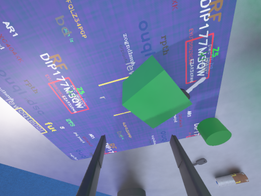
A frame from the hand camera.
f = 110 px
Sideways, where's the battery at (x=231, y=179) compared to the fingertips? Right 25.5 centimetres
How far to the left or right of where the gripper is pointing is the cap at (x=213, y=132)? Right 11.1 centimetres
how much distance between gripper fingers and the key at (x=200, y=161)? 21.3 centimetres
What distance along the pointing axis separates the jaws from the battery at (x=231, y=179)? 4.2 centimetres
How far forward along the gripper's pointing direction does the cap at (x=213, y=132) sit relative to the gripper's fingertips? 2.0 centimetres
